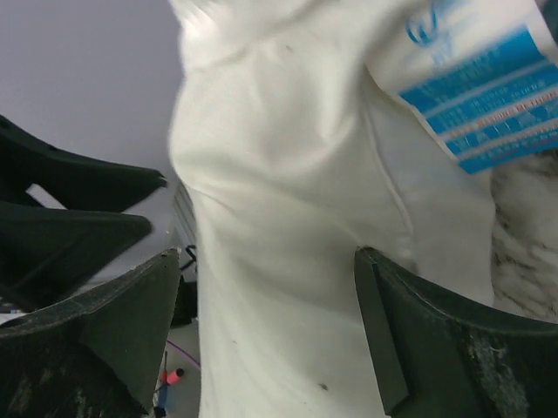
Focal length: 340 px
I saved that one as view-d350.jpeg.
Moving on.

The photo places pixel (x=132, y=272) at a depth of 11.3 centimeters.
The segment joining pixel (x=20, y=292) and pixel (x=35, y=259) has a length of 1.9 centimeters.
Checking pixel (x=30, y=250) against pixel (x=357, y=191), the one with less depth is pixel (x=357, y=191).
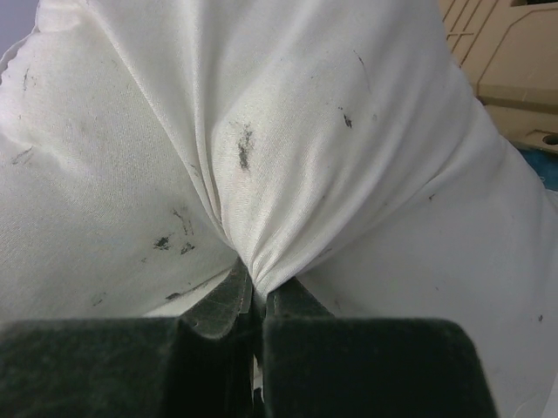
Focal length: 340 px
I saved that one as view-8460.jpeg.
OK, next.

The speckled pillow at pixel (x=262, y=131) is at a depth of 10.6 centimeters.
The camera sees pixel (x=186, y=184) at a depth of 12.4 centimeters.
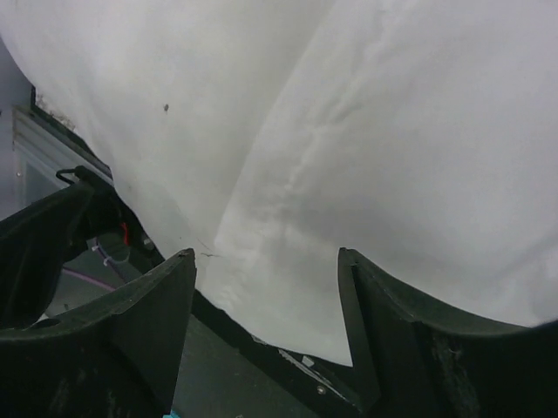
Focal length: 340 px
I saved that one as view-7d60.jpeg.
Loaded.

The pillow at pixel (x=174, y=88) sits 20.1 centimeters from the camera.
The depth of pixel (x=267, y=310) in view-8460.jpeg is 8.2 centimeters.
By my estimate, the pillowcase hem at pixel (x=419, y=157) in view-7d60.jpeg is 15.2 centimeters from the camera.
